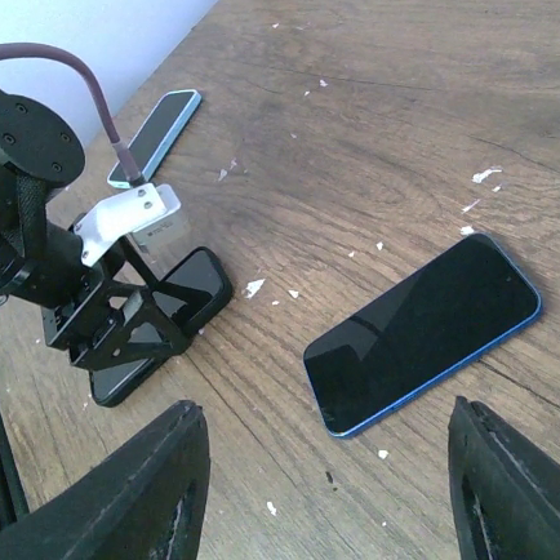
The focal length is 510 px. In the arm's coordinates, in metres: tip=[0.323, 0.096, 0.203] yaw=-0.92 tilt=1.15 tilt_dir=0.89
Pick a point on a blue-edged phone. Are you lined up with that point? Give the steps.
Blue-edged phone: at (454, 309)
Going straight down, the gripper lands at: (521, 550)
Gap right in the picture ≈ -0.009 m
Gap up in the picture ≈ 0.125 m
Picture right, in the arm's axes = (cos(yaw), sin(yaw)) = (cos(-0.92), sin(-0.92)) = (0.606, -0.796)
Picture up, in the arm's axes = (-sin(yaw), cos(yaw)) = (0.796, 0.606)
Move = gap right × picture right + gap up × picture up = -0.009 × (0.606, -0.796) + 0.125 × (0.796, 0.606) = (0.094, 0.083) m
Goal = tip + move = (0.323, 0.096) + (0.094, 0.083) = (0.417, 0.179) m
Distance to move = √(0.094² + 0.083²) = 0.125 m
Lined up (within 0.02 m)? 0.125 ≥ 0.02, so no
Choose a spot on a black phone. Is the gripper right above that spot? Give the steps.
Black phone: at (199, 270)
Going straight down, the gripper lands at: (521, 550)
Gap right in the picture ≈ -0.221 m
Gap up in the picture ≈ 0.221 m
Picture right, in the arm's axes = (cos(yaw), sin(yaw)) = (cos(-0.92), sin(-0.92)) = (0.606, -0.796)
Picture up, in the arm's axes = (-sin(yaw), cos(yaw)) = (0.796, 0.606)
Move = gap right × picture right + gap up × picture up = -0.221 × (0.606, -0.796) + 0.221 × (0.796, 0.606) = (0.042, 0.310) m
Goal = tip + move = (0.323, 0.096) + (0.042, 0.310) = (0.365, 0.406) m
Distance to move = √(0.042² + 0.310²) = 0.313 m
Lined up (within 0.02 m)? 0.313 ≥ 0.02, so no
